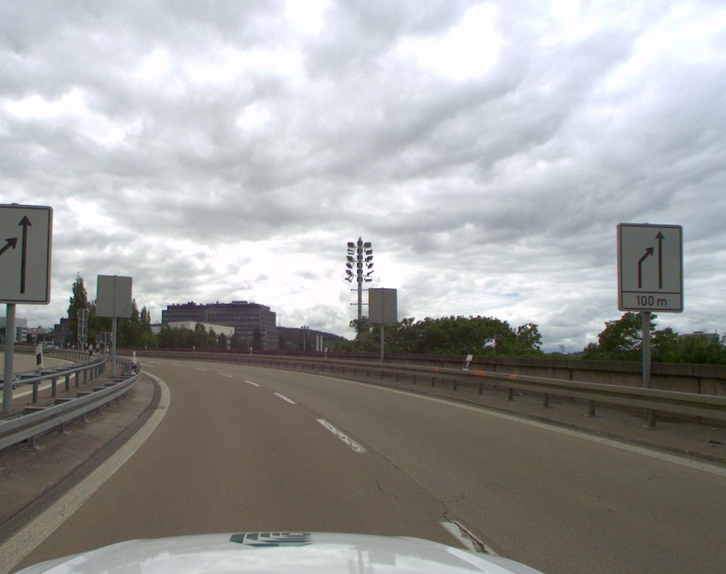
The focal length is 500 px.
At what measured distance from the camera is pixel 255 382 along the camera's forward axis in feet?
64.3

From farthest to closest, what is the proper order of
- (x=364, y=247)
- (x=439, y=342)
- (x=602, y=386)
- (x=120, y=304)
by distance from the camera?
(x=364, y=247) → (x=439, y=342) → (x=120, y=304) → (x=602, y=386)

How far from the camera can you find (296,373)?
80.5 ft

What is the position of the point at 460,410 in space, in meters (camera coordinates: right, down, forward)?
(1.98, 2.65, 11.09)

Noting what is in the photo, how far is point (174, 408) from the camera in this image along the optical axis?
11822 millimetres

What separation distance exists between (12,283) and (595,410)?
11.0 meters

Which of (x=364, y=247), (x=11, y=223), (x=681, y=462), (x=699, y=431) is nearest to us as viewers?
(x=681, y=462)

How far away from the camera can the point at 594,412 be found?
10.3 m

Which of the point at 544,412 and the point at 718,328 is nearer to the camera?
the point at 544,412

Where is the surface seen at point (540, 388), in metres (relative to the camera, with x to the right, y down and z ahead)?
(3.57, 2.15, 11.23)

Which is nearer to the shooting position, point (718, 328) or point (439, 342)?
point (439, 342)

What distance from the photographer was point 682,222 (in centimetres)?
1078

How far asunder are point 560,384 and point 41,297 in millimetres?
9818

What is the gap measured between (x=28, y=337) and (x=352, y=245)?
39.2 meters

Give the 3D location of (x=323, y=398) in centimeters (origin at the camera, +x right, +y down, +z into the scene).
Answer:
(-119, 307, 1363)

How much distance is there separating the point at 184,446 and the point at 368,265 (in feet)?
162

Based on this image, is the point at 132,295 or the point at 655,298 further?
the point at 132,295

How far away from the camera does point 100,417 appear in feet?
30.8

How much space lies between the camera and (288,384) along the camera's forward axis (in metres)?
18.5

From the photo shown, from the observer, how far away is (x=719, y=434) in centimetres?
818

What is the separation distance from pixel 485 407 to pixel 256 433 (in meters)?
5.55

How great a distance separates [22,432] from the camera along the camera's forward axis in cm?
524

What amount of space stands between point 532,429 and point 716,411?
2.35m
